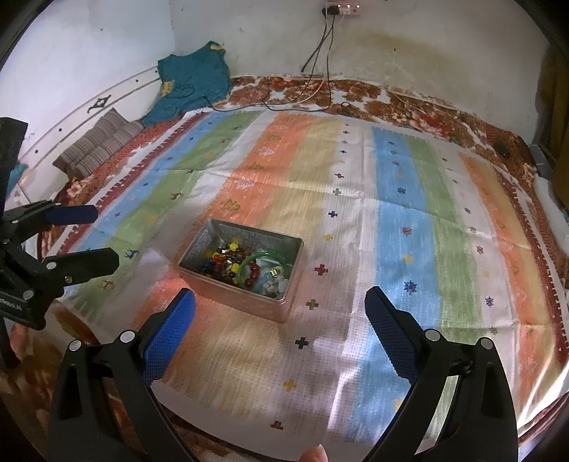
### I'd like the distance from the camera to the spot at pixel (386, 71). I need it in centimetres. No need to be exact. Digits only.
72

### Work out whether the spot at pixel (184, 129) or the spot at pixel (422, 333) is the more distant one.
spot at pixel (184, 129)

### I'd like the distance from the camera to the spot at pixel (221, 73). I need it in centimetres. No need to be exact. Digits only.
88

### Looking at this photo, is the spot at pixel (259, 387) or the spot at pixel (400, 334) farther from where the picture was taken?
spot at pixel (259, 387)

